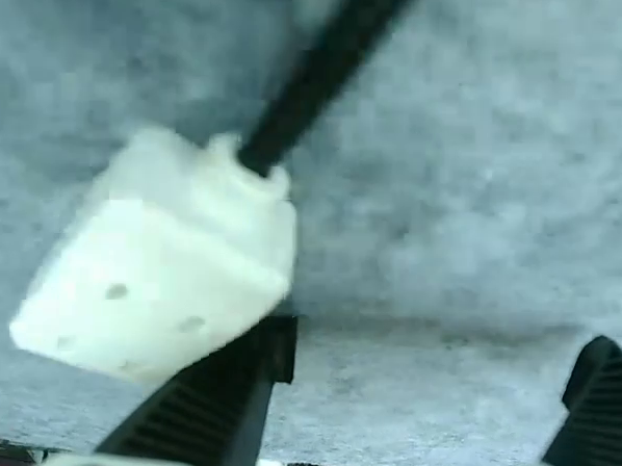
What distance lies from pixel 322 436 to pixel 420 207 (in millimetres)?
175

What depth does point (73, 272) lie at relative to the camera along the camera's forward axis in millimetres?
67

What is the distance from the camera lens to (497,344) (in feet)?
0.40

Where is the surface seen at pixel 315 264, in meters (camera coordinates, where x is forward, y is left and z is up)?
(0.095, -0.001, -0.006)

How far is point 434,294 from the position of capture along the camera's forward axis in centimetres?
10.3

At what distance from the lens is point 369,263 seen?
0.09 meters

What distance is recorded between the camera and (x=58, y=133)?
7.0 centimetres

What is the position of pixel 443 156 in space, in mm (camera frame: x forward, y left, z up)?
(68, -19, 11)

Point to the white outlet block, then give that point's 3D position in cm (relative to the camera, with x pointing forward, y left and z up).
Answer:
[158,279], at (6.8, 2.2, -0.7)

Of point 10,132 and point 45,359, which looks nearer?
point 10,132

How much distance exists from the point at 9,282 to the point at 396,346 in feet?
0.32

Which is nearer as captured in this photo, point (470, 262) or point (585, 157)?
point (585, 157)

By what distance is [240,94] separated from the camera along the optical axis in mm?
62

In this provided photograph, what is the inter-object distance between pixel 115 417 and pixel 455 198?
0.643ft

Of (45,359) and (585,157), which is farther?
(45,359)

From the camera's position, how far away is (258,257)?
6.9 cm

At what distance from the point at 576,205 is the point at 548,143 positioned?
0.054 feet

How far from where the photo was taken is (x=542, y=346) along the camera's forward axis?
0.398ft
